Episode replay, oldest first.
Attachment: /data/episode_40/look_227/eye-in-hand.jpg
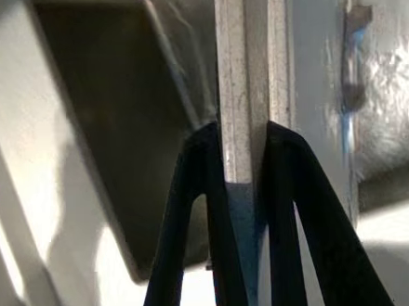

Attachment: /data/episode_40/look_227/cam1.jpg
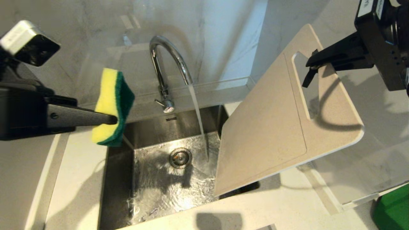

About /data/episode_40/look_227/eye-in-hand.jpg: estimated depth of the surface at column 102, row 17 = 34.7 in
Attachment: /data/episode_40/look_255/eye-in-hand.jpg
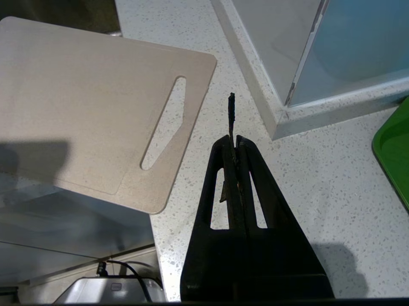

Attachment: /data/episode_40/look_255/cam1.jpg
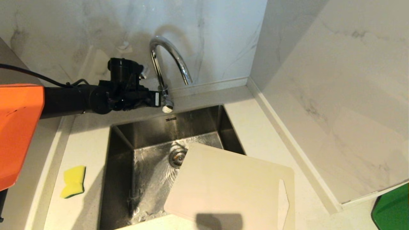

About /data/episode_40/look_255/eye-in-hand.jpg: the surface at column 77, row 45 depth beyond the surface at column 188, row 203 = 4.6 in
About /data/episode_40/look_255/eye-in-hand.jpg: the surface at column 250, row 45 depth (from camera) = 13.3 in
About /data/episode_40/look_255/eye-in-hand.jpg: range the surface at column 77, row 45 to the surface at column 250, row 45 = 10.7 in
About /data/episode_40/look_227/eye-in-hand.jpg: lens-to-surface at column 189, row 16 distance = 35.4 in
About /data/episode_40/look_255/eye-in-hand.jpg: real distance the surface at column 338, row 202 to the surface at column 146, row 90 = 11.1 in
